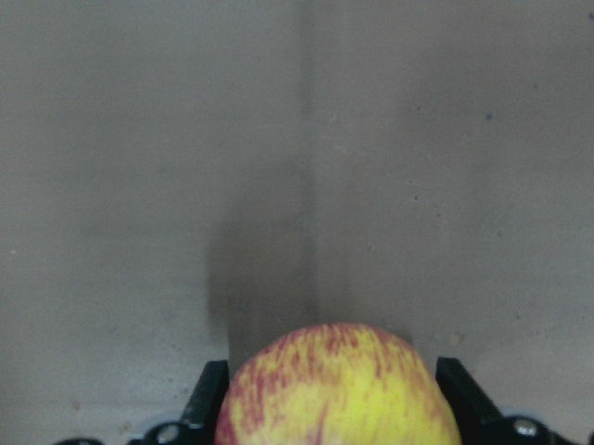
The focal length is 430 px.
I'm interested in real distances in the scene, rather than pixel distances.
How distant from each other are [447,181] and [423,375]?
66 mm

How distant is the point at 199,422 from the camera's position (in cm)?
11.3

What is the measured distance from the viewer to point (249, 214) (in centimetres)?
14.7

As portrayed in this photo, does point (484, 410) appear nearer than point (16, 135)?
Yes

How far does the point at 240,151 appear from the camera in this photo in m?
0.146

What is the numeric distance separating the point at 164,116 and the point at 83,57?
34mm

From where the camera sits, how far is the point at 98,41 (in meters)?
0.144

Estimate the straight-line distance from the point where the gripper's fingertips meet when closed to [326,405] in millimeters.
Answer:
61

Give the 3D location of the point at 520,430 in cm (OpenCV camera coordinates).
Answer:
(5.3, 5.1, 10.4)

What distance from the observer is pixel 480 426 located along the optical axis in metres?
0.113

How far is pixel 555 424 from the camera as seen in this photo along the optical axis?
15.1 cm

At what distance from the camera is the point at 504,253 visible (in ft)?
0.484

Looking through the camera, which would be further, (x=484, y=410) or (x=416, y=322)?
(x=416, y=322)

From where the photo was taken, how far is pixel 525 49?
14.3 centimetres

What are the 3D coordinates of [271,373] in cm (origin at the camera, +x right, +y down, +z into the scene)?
(-0.8, 4.0, 11.1)

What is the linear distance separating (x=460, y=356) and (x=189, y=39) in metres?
0.143

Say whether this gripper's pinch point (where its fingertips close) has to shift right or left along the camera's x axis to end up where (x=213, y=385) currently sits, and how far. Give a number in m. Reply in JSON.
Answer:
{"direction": "left", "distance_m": 0.038}

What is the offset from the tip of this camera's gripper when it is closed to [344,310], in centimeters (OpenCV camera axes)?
(0.4, -2.9, -1.1)

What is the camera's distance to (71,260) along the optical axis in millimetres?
149

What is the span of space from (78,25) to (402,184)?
122mm

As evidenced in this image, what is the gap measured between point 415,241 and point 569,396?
7.8cm

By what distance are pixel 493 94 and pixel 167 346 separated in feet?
0.464

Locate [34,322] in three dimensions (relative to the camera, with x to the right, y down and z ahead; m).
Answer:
(-0.094, 0.036, 0.150)

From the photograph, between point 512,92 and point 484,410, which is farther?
point 512,92
